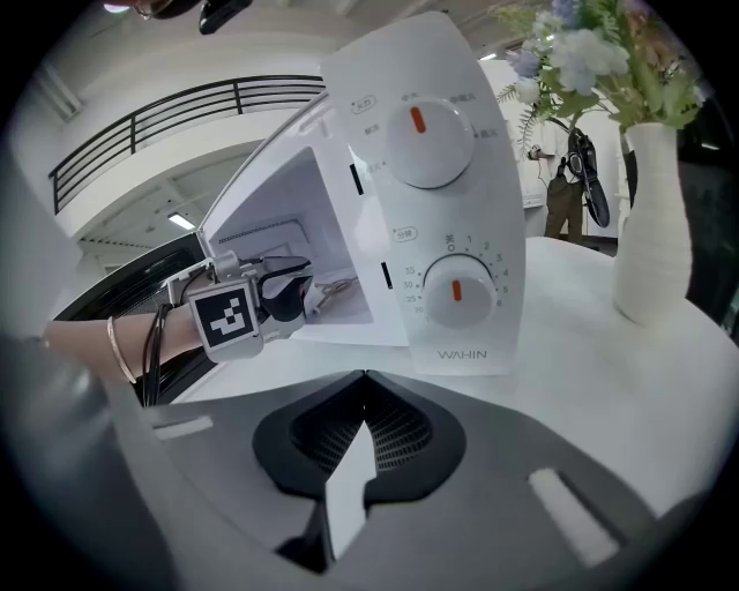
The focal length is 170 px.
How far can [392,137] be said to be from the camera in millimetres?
56

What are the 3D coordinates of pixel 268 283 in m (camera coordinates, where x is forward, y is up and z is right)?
(0.209, 0.010, -0.132)

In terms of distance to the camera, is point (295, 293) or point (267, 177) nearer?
point (267, 177)

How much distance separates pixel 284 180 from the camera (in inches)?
6.18

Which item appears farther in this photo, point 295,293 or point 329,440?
point 295,293

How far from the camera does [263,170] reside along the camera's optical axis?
13.2cm

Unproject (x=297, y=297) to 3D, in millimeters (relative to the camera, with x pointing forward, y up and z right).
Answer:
(213, -8, -92)

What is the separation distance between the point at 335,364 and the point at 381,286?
131mm

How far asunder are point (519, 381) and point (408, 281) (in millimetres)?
139

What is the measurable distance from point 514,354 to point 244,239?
1.454 ft

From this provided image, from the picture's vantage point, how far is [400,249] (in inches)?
3.79

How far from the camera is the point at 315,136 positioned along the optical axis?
0.342ft

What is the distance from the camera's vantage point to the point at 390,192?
82mm

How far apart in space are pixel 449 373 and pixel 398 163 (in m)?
0.147

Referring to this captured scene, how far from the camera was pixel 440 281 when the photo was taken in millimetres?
80

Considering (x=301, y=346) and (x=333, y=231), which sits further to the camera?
(x=333, y=231)

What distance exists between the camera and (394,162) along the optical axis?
2.47 inches

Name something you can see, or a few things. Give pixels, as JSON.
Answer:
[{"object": "railed balcony", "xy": [173, 110]}]
